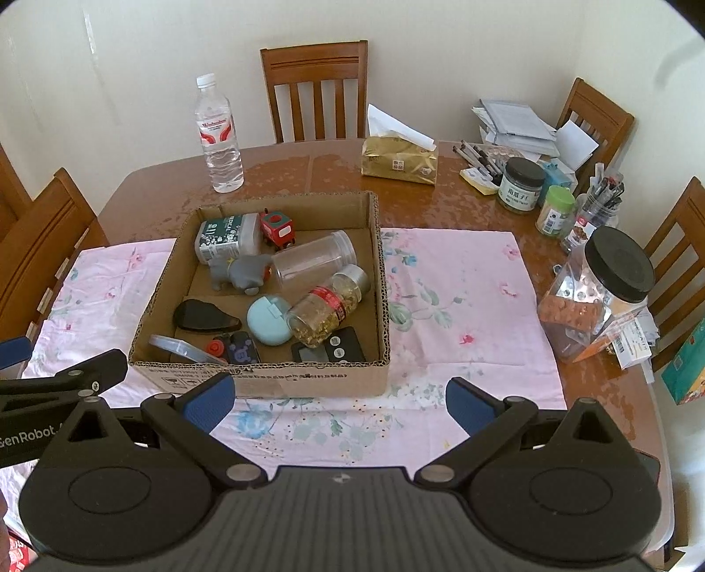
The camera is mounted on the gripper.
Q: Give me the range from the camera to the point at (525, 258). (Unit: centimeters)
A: 42.7
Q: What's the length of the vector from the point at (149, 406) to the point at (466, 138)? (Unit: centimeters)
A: 150.3
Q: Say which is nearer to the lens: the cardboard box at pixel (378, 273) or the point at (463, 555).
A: point at (463, 555)
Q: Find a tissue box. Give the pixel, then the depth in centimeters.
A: (399, 163), 51.1 cm
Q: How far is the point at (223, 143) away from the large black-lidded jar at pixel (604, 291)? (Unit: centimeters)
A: 56.7
